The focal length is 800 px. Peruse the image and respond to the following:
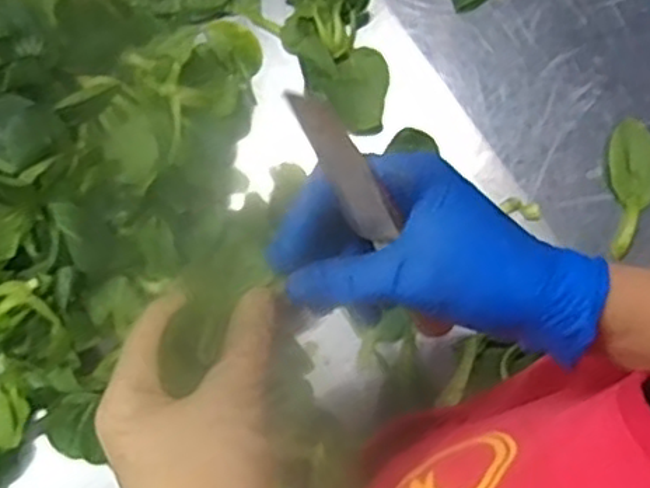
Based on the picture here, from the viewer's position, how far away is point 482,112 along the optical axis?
0.582 metres

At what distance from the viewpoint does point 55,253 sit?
50.6 cm

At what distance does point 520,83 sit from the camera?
1.911 feet

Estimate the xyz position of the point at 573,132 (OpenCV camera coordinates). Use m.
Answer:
(0.182, -0.082, 0.570)

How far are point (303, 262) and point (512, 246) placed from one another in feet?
0.308

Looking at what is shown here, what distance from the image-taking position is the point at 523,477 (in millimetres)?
307

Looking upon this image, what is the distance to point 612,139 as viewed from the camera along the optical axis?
56.3 centimetres

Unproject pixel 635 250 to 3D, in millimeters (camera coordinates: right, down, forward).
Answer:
(219, 4, 551)

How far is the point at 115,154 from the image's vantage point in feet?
1.768

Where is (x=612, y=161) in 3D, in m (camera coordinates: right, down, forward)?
(0.207, -0.059, 0.559)

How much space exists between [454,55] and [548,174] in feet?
0.373

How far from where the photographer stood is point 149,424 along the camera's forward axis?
1.141 feet

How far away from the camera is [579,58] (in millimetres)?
578

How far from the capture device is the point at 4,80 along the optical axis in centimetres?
49.7

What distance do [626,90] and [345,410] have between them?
0.305 m
